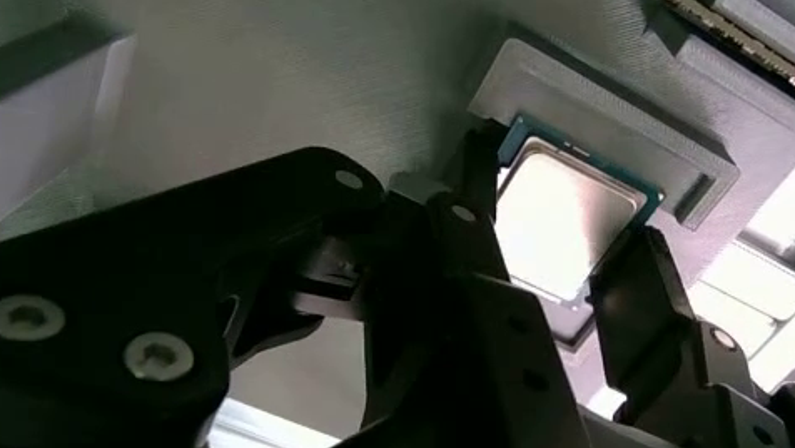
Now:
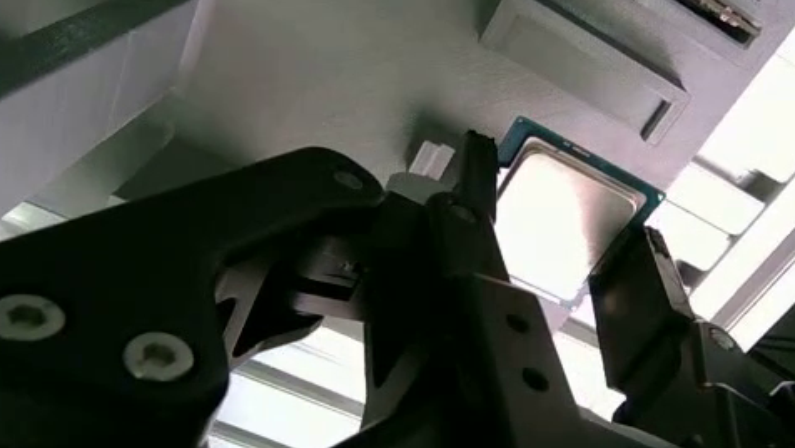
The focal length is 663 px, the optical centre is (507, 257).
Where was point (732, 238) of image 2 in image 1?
[778, 323]
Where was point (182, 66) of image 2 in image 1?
[96, 129]
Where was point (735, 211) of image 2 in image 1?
[783, 294]
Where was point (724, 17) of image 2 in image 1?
[794, 80]
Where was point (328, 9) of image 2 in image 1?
[277, 59]
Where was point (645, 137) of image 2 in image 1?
[680, 219]
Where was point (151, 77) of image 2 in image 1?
[43, 152]
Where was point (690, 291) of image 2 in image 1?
hidden
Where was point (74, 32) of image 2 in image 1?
out of view
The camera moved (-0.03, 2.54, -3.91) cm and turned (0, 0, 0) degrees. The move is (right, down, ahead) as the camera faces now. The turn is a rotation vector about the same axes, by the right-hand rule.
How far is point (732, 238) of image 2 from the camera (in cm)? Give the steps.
In image 1: (778, 323)
Lens distortion: small
Without the rotation = (778, 323) rotated by (0, 0, 0) degrees = (778, 323)
Shift in y = 323 - 238 = 85 px
Pixels from centre = 323 - 257 = 66 px
Depth = (focal length * move down - pixels from centre * move ahead) / shift = (663 * 2.54 - 66 * (-3.91)) / 85 = (1684.02 - (-258.06)) / 85 = 1942.08 / 85 = 22.8 cm
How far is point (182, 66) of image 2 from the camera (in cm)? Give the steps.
In image 1: (96, 129)
Lens distortion: small
Without the rotation = (96, 129) rotated by (0, 0, 0) degrees = (96, 129)
Shift in x = 96 - 182 = -86 px
Pixels from centre = 96 - 507 = -411 px
Depth = (focal length * move right - pixels from centre * move ahead) / shift = (663 * (-0.03) - (-411) * (-3.91)) / (-86) = (-19.89 - 1607.01) / (-86) = -1626.9 / (-86) = 18.9 cm
